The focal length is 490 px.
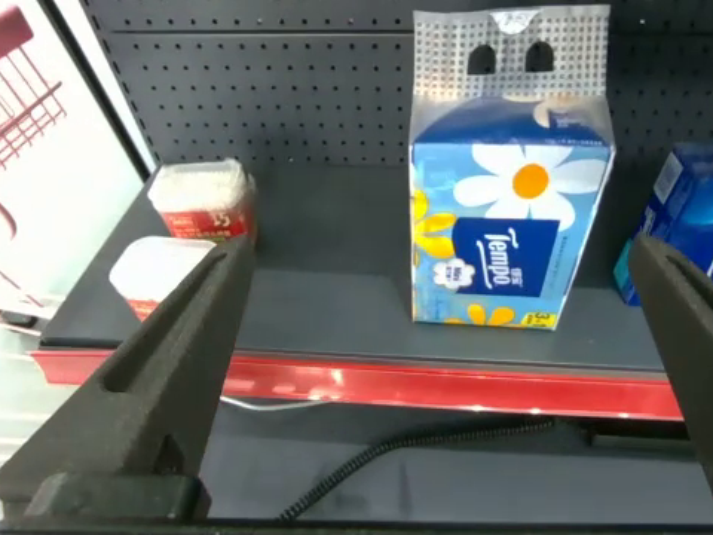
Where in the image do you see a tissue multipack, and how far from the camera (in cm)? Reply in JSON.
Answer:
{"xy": [511, 193], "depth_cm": 33.5}

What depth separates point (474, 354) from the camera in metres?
0.435

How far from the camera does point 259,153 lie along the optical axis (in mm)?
658

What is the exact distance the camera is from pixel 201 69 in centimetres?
58.6

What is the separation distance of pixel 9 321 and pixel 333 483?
0.804 m

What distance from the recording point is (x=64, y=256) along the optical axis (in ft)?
4.231

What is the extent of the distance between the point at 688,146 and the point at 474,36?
205 mm

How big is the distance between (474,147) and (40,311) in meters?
1.077

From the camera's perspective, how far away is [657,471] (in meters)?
0.712

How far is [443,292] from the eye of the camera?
1.384 ft

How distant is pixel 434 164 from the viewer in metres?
0.328

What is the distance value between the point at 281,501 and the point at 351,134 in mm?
554

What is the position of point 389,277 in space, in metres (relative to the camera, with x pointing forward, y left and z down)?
(0.509, -0.036, 0.010)

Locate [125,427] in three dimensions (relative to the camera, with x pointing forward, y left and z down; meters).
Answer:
(0.076, 0.034, 0.024)

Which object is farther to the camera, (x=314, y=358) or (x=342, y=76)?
(x=342, y=76)

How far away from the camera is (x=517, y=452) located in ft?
2.481

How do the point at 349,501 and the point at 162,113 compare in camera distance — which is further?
the point at 349,501

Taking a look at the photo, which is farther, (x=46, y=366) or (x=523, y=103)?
(x=46, y=366)
